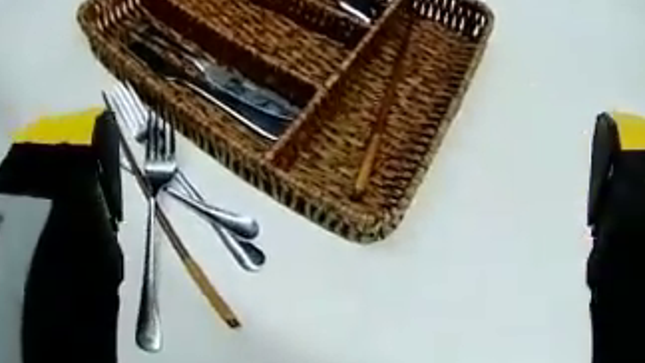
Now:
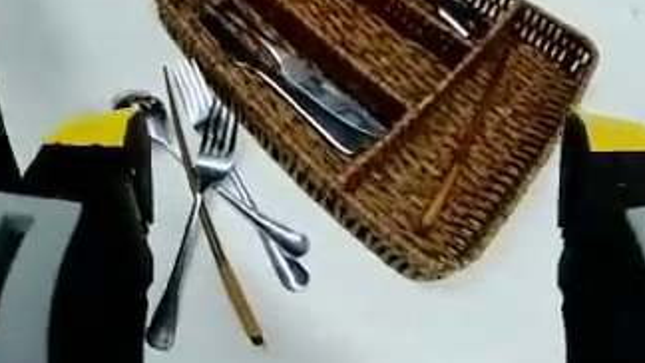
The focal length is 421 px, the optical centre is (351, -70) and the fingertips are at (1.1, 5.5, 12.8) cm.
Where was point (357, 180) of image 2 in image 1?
[287, 160]
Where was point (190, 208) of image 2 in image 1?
[146, 212]
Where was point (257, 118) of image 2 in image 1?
[190, 120]
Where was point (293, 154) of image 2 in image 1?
[226, 147]
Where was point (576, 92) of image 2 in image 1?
[475, 52]
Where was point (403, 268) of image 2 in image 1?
[344, 231]
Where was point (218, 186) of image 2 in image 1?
[168, 188]
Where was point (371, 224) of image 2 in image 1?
[304, 193]
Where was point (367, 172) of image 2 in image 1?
[294, 152]
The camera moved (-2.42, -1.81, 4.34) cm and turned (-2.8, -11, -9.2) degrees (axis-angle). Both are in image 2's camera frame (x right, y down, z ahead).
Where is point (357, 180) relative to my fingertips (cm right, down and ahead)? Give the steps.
Match in image 1: (287, 160)
Lens distortion: too large to triangulate
Estimated depth ≈ 24.9 cm
Right of the camera ≈ 0.4 cm
Down from the camera ≈ 17.0 cm
Offset = (right, down, depth) - fingertips = (0.4, 17.0, 24.9) - (1.1, 5.5, 12.8) = (-0.7, 11.5, 12.1) cm
Would closing now pinch that exact spot? no
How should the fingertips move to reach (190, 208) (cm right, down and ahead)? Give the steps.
Match in image 1: (146, 212)
Lens distortion: large, but it mostly cancels out here
Without the rotation = (146, 212) rotated by (2.8, 11, 9.2) degrees = (207, 137)
Shift in y = 137 - 208 = -71 px
Pixels from centre = 137 - (-70) = 207 px
Depth = (focal length * move down - pixels from centre * move ahead) / shift = (421 * (-1.81) - 207 * 4.34) / (-71) = (-762.01 - 898.38) / (-71) = -1660.39 / (-71) = 23.4 cm
Right of the camera ≈ -11.5 cm
Down from the camera ≈ 19.8 cm
Offset = (right, down, depth) - fingertips = (-11.5, 19.8, 23.4) - (1.1, 5.5, 12.8) = (-12.6, 14.3, 10.6) cm
Would closing now pinch that exact spot? no
